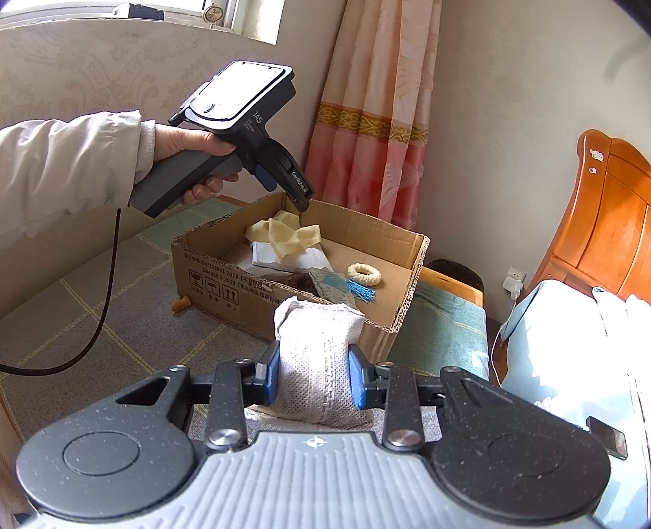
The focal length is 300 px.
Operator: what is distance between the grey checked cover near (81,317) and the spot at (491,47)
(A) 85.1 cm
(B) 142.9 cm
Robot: (B)
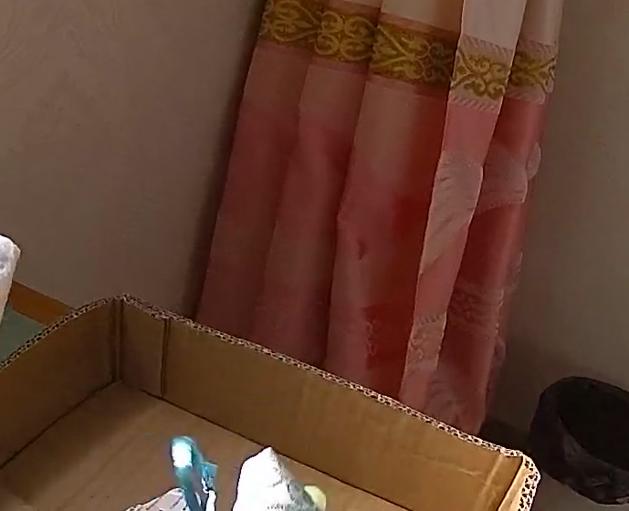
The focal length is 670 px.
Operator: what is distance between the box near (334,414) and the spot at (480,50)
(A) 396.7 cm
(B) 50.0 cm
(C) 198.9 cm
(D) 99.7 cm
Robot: (B)
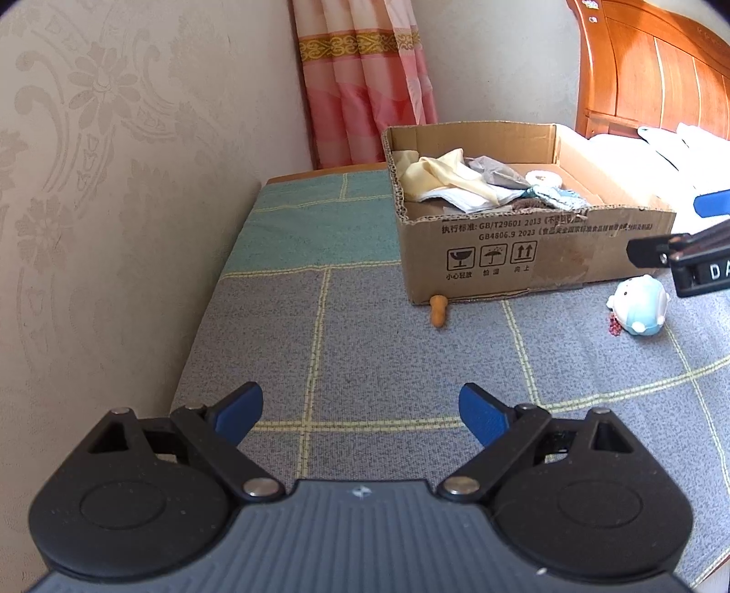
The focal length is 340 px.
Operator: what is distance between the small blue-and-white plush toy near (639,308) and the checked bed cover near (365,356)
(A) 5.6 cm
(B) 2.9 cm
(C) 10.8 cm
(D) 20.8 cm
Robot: (D)
